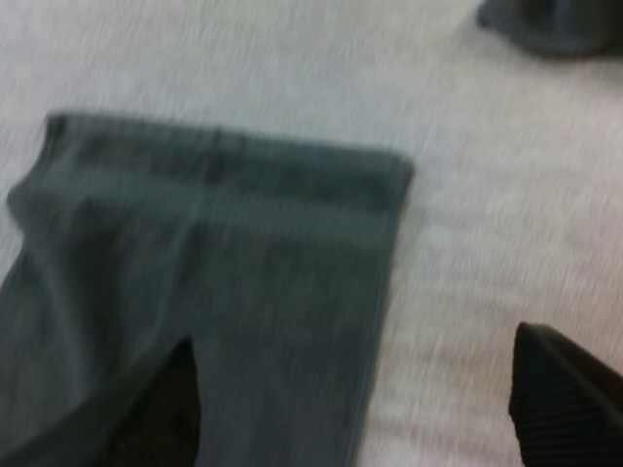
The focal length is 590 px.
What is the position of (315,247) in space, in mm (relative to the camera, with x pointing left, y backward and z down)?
(2, -398, 3)

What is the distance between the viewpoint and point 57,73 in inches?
18.93

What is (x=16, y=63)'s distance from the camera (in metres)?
0.492

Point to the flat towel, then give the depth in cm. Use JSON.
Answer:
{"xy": [214, 254], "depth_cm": 41.0}

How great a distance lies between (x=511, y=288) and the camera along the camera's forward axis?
0.368 meters

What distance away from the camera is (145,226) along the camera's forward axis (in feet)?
1.397

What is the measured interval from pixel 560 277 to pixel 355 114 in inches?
6.89

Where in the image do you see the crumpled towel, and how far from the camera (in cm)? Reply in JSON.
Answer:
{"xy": [556, 25], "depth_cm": 39.3}

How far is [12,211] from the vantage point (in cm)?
45.1

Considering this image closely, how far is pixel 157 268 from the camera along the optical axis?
0.415 metres

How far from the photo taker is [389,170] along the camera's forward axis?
0.404m

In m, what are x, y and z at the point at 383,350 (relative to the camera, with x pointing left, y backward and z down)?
(-0.040, -0.372, 0.068)

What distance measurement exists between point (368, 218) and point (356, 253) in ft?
0.083

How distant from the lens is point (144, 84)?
463mm

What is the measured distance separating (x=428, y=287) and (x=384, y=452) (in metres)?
0.104

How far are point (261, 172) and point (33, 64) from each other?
0.736ft
